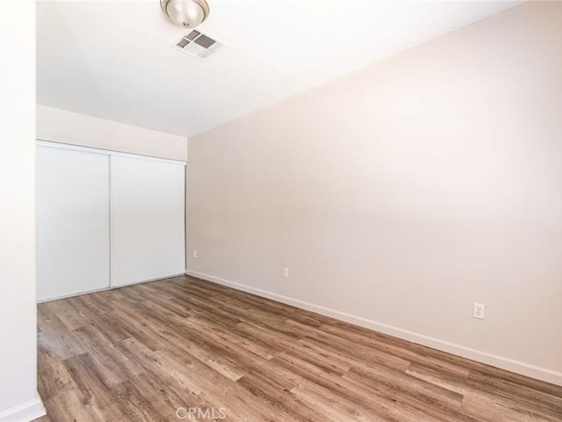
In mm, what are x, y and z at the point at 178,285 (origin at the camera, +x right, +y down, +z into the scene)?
(-1616, 1160, 3835)

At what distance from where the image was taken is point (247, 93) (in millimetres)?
2917

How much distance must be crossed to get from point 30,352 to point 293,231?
7.61 ft

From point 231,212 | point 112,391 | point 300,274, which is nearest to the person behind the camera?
point 112,391

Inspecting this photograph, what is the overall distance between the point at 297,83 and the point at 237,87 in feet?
2.22

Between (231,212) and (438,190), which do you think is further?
(231,212)

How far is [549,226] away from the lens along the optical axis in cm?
169

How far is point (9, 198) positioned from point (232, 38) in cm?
183

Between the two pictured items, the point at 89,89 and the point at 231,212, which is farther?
the point at 231,212

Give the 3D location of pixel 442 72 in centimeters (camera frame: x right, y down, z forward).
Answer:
(132, -113, 205)

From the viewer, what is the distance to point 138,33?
6.20 ft

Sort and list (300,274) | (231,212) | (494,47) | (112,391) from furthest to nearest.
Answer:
(231,212) > (300,274) > (494,47) > (112,391)

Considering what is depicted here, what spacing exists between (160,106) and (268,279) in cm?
266

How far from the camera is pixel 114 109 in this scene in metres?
3.20

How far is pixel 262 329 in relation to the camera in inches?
94.8

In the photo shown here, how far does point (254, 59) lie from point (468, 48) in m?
1.74

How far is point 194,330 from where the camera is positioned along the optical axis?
7.76 ft

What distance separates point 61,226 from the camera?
3180 mm

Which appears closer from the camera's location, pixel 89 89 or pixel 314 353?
pixel 314 353

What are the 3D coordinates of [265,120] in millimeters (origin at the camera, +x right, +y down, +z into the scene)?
(-216, -1202, 3269)

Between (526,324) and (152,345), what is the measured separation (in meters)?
2.85

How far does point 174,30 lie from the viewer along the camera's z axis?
1.87 metres

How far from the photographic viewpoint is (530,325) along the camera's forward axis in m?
1.75
